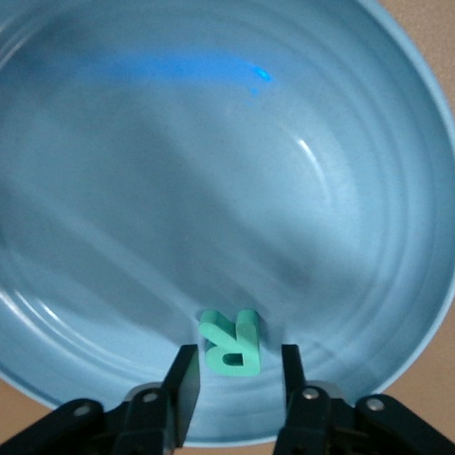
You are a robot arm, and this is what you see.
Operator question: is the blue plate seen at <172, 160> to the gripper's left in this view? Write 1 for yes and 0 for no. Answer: 1
